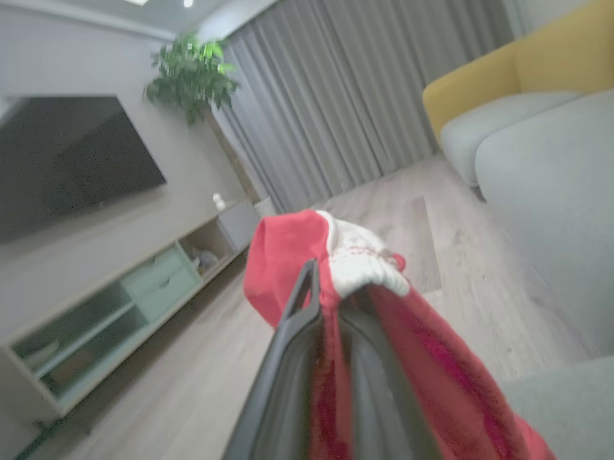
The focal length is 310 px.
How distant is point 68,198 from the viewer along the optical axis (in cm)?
182.2

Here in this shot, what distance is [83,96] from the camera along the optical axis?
7.029ft

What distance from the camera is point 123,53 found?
2.721 metres

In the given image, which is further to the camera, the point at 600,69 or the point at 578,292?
the point at 600,69

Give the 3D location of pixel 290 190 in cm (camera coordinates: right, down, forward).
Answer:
(-19.7, -48.2, 386.0)

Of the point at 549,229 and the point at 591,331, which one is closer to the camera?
the point at 591,331

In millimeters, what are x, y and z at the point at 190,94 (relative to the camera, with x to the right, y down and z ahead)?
(-1003, -1181, 2825)

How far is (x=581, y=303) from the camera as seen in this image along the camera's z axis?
48.8 centimetres

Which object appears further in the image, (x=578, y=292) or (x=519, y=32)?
(x=519, y=32)

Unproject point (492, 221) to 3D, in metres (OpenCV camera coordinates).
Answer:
(0.824, -0.039, 1.330)

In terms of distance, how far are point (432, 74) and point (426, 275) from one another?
262.5 cm

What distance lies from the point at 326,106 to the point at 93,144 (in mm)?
2213

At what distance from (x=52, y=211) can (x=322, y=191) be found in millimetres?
2573

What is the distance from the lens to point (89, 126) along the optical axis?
2.103 m

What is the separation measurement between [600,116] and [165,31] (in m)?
3.697

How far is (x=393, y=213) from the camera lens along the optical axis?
2.087 meters

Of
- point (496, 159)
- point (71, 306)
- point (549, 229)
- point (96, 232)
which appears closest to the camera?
point (549, 229)

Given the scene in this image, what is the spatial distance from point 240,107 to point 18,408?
3247mm

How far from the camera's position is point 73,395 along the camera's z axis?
132.7 cm

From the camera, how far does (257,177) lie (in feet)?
12.769

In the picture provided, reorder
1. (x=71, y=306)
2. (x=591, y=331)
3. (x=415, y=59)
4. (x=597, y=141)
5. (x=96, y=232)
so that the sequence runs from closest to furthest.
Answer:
(x=591, y=331)
(x=597, y=141)
(x=71, y=306)
(x=96, y=232)
(x=415, y=59)

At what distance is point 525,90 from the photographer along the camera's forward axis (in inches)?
80.18

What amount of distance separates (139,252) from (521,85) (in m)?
2.874
